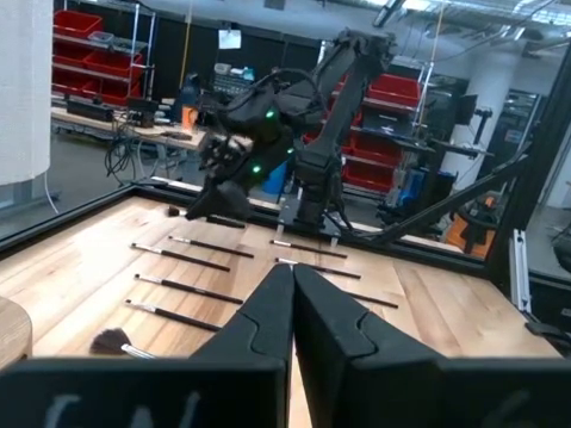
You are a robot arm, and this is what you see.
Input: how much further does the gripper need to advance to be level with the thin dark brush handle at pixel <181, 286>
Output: roughly 32.6 centimetres
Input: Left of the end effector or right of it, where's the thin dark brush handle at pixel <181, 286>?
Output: left
